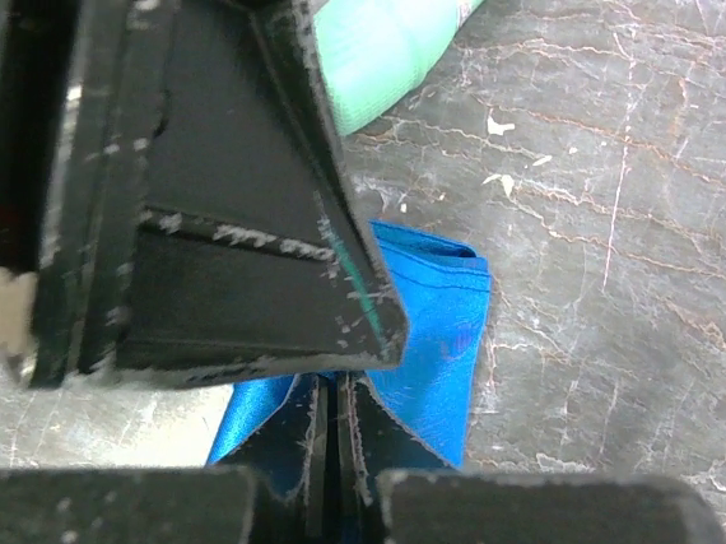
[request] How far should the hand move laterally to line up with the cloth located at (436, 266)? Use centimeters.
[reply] 3.5cm to the right
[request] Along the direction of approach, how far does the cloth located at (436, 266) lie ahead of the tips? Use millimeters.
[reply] ~52mm
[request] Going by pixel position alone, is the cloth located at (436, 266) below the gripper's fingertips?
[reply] no
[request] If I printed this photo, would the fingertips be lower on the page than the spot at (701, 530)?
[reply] no
